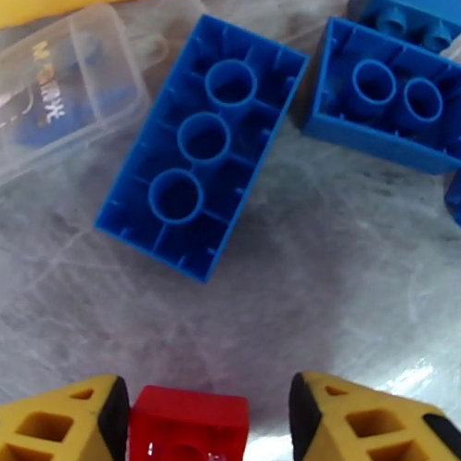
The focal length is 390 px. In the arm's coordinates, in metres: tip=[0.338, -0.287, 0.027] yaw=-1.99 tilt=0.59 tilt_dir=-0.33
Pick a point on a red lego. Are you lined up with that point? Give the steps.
Red lego: at (189, 430)
Spot straight below the gripper: (222, 363)
Gap right in the image ~ -0.008 m
Gap up in the image ~ -0.010 m
Image right, in the arm's axes = (cos(yaw), sin(yaw)) = (cos(-1.99), sin(-1.99)) = (-0.407, -0.913)
Image up, in the arm's axes = (-sin(yaw), cos(yaw)) = (0.913, -0.407)
Move = gap right * image right + gap up * image up = -0.008 * (-0.407, -0.913) + (-0.010) * (0.913, -0.407) = (-0.006, 0.011) m
Target = tip + move = (0.338, -0.287) + (-0.006, 0.011) = (0.332, -0.276) m
Length of the move = sqrt((-0.006)**2 + 0.011**2) = 0.013 m
Lined up (within 0.02 m)? 0.013 < 0.02, so yes
